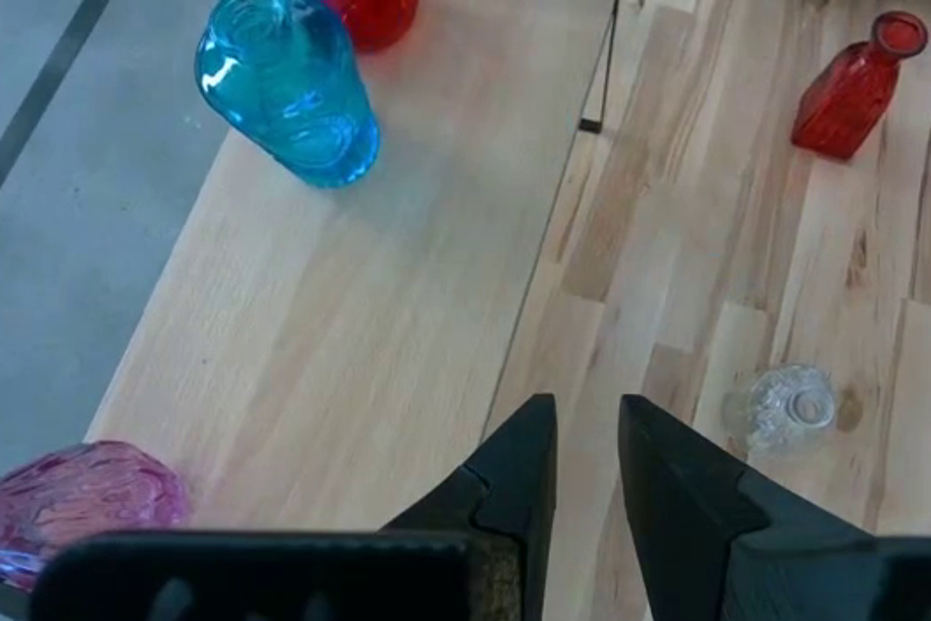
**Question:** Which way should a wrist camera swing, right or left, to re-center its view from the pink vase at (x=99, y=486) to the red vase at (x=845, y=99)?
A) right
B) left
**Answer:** A

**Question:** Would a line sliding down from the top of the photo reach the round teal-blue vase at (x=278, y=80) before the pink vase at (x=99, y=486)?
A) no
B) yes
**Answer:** B

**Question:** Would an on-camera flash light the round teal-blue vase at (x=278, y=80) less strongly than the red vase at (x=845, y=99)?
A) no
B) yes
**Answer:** A

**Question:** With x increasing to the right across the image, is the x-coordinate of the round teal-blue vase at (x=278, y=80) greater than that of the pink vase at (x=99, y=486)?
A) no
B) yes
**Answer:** B

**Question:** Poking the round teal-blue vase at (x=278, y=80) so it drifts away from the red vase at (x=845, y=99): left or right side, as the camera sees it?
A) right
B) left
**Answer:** A

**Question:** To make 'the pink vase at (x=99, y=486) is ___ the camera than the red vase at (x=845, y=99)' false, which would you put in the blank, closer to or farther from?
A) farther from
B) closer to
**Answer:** A

